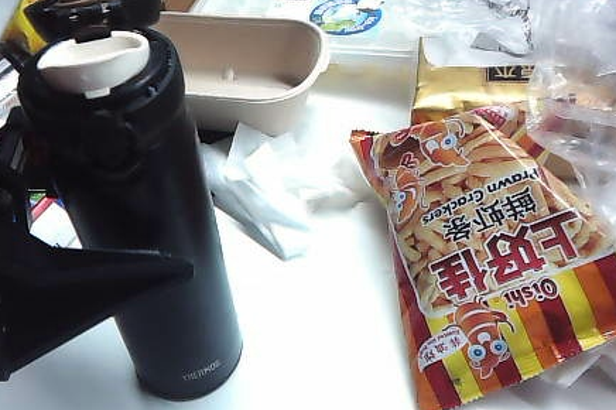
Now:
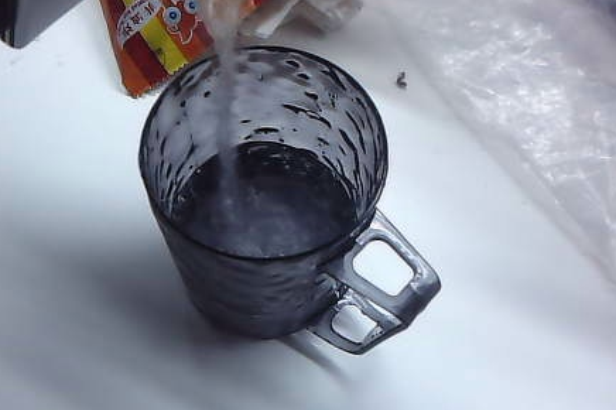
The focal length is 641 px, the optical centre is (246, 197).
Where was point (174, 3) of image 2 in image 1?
[480, 342]
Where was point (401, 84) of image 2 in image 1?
out of view
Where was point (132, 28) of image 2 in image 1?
[434, 356]
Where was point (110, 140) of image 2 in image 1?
out of view
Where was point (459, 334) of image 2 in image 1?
out of view
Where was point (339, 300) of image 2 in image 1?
out of view
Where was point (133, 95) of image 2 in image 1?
out of view
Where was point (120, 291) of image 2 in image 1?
out of view
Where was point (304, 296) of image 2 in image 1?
out of view
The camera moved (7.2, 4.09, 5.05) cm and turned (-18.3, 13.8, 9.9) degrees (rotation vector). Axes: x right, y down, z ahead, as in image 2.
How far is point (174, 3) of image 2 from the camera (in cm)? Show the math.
Same point in image 1: (480, 342)
Lens distortion: small
With the camera's turn undone = (480, 342) rotated by (18.3, -13.8, -9.9) degrees = (317, 106)
Shift in x = 317 - 174 = 143 px
Pixels from centre = 317 - 246 = 71 px
Depth = (focal length * move right - pixels from centre * move ahead) / shift = (641 * 7.2 - 71 * 5.05) / 143 = (4615.2 - 358.55) / 143 = 4256.65 / 143 = 29.8 cm
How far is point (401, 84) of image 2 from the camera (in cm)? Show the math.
Same point in image 1: out of view, so can't triangulate
Estimated depth: about 31.9 cm
